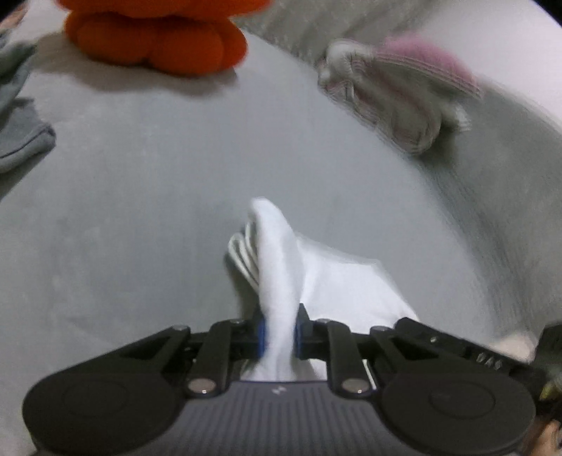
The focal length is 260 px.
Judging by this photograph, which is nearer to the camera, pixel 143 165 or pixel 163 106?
pixel 143 165

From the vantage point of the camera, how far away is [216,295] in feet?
0.496

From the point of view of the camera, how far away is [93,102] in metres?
0.173

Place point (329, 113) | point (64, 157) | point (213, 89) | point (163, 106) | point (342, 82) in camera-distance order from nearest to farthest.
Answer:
point (64, 157), point (163, 106), point (213, 89), point (329, 113), point (342, 82)

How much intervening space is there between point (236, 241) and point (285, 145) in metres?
0.198

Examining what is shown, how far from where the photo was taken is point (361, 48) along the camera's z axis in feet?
2.173

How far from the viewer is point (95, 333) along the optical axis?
9.8cm

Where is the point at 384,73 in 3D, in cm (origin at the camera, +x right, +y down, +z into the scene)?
(36.1, -59.4, 69.5)

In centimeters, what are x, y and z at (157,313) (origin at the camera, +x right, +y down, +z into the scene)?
(-6.2, 3.4, 12.4)

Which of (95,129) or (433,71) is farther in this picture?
(433,71)

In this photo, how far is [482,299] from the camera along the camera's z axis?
1.557 ft

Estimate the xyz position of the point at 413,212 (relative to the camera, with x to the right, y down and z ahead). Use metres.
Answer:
(0.281, -0.075, 0.492)

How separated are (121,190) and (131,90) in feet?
0.511

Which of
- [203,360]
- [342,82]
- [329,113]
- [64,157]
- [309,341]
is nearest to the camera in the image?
[203,360]

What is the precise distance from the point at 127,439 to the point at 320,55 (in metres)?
2.393

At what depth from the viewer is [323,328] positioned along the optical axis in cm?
10.0

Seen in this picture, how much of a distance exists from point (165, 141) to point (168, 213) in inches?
3.17

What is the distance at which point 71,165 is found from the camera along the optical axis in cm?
13.2

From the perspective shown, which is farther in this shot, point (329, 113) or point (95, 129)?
point (329, 113)

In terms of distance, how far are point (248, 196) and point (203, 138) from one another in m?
0.079

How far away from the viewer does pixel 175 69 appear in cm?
28.0

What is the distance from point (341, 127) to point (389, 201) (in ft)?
0.798

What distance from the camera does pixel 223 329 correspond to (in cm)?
9.2
